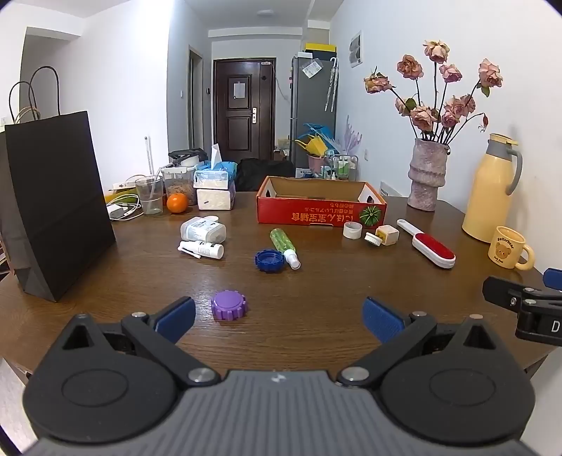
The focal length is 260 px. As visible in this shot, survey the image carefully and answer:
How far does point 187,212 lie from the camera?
2.397 feet

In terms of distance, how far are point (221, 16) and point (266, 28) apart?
92.8 cm

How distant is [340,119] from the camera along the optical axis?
2807mm

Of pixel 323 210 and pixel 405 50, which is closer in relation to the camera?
pixel 323 210

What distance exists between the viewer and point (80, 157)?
41.7 cm

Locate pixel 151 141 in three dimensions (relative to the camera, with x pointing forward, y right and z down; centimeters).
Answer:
(262.3, -146.7, -105.8)

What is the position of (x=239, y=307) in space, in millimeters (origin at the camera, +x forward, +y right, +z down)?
(363, -57, 105)

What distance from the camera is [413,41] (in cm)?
105.7

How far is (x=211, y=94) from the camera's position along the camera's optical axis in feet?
13.987

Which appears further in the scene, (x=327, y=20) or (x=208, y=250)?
(x=327, y=20)

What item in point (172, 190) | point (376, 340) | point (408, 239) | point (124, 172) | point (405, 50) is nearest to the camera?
point (376, 340)

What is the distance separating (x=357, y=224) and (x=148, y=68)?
9.645 ft

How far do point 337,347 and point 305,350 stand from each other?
0.043 m

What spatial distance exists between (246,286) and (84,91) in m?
3.532

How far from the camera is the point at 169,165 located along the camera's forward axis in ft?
2.489

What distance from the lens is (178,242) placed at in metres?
0.566

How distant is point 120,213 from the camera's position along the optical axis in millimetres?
685

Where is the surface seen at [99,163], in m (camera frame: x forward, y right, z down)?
(2.676, -2.285, -0.897)

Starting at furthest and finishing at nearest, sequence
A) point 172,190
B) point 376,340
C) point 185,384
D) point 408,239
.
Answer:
point 172,190, point 408,239, point 376,340, point 185,384

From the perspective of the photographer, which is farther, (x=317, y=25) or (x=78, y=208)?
(x=317, y=25)

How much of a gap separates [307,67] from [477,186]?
287.5 cm

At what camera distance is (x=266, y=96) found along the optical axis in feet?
14.378

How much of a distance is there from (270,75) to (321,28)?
1.483 meters
